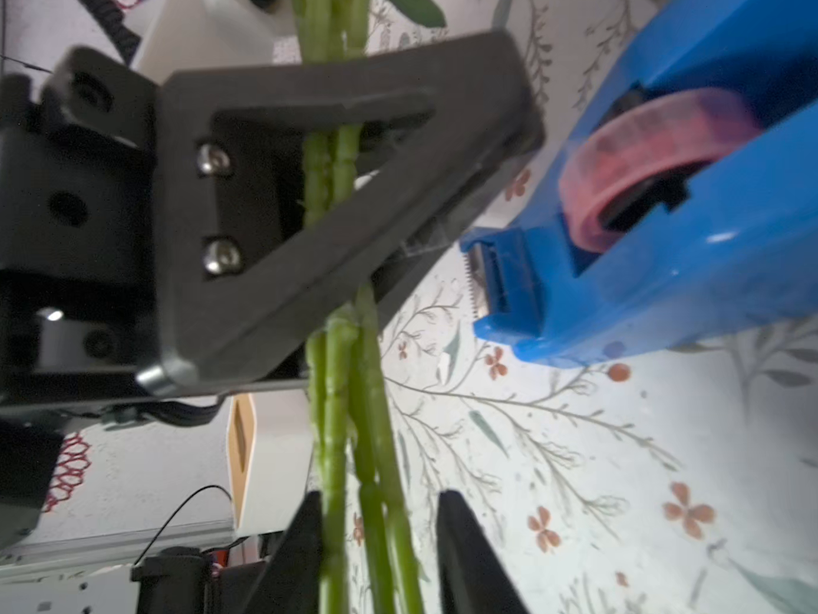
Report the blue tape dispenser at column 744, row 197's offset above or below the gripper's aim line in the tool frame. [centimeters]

7.1 centimeters up

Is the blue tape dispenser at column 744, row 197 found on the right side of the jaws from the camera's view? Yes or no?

yes

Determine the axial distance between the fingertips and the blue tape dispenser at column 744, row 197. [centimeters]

around 0.5 centimeters

